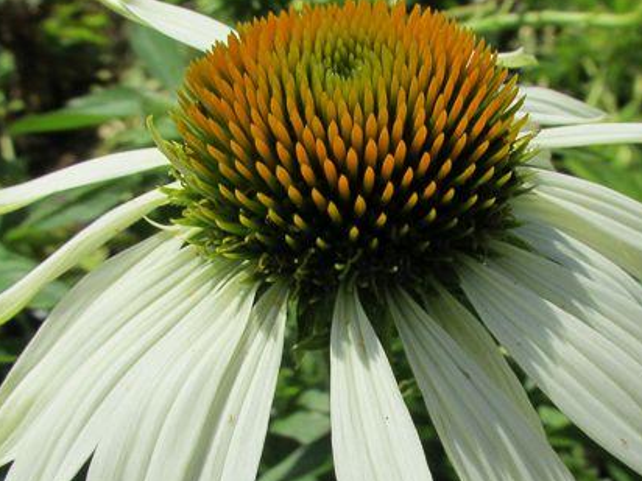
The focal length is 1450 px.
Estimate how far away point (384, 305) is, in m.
0.155
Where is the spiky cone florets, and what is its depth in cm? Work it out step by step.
Position in the image: (348, 147)
Endpoints: (167, 153), (525, 134)
Span in the image = √((525 − 167)² + (153 − 134)²) = 359 px
Actual span ≈ 3.9 cm
Depth = focal length × actual span / span in the image = 1450 × 3.9 / 359 = 15.8 cm
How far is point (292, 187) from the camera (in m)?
0.153
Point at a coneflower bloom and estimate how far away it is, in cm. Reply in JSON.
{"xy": [354, 246], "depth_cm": 15.4}
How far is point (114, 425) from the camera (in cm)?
14.2
